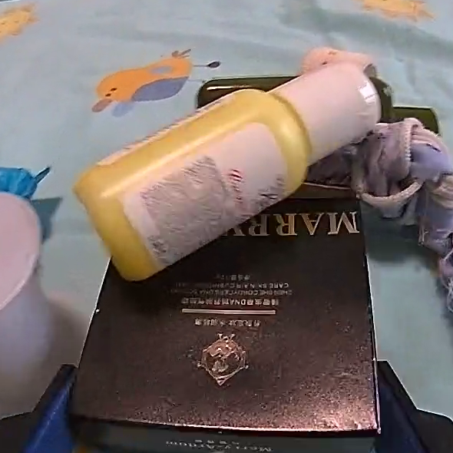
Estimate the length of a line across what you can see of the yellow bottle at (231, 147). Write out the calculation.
Physical span: about 2.9 cm
Edges: (209, 106), (264, 209)
Apparent span = sqrt((264 - 209)^2 + (209 - 106)^2) = 117 px
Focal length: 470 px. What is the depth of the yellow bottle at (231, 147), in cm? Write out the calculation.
Distance from the camera = focal length * physical span / apparent span = 470 * 2.9 / 117 = 11.6 cm
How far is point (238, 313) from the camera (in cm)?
11.3
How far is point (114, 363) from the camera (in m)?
0.108
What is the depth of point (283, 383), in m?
0.101
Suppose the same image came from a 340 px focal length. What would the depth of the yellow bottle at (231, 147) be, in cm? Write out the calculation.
Distance from the camera = focal length * physical span / apparent span = 340 * 2.9 / 117 = 8.4 cm
